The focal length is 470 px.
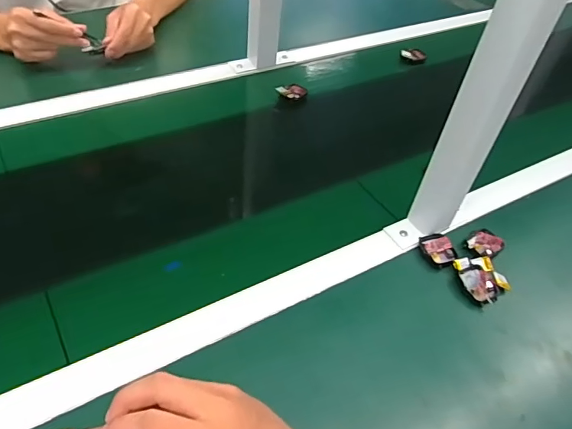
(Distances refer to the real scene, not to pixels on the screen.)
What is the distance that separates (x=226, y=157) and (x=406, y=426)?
657 millimetres

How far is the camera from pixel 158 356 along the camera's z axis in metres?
0.450

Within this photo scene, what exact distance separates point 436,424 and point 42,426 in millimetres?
348

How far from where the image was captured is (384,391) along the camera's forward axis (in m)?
0.443

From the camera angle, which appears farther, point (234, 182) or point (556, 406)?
point (234, 182)

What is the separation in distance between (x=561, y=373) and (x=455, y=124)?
0.272 m

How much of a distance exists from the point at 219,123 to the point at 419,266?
52.8 cm

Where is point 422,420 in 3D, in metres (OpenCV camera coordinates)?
(0.125, 0.189, 0.430)

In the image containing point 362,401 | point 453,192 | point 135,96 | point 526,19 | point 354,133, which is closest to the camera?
point 526,19

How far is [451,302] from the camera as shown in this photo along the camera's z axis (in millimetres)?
514

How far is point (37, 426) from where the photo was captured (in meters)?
0.395

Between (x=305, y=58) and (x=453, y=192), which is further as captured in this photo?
(x=305, y=58)

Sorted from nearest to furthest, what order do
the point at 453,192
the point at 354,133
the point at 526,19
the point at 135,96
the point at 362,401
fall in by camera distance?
1. the point at 526,19
2. the point at 362,401
3. the point at 453,192
4. the point at 135,96
5. the point at 354,133

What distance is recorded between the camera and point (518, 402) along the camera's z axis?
44.5 cm

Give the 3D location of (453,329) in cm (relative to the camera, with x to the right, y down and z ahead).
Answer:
(17.7, 12.1, 49.3)

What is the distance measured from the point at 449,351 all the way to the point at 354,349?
99 millimetres

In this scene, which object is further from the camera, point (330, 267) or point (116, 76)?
point (116, 76)

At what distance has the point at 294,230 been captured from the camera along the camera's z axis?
0.548m

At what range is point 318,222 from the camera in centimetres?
54.7

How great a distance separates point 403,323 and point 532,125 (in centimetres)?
64.8

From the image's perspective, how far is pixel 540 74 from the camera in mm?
1208

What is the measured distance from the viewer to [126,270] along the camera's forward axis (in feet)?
1.732

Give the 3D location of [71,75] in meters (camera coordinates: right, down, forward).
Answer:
(-0.357, -0.232, 0.780)
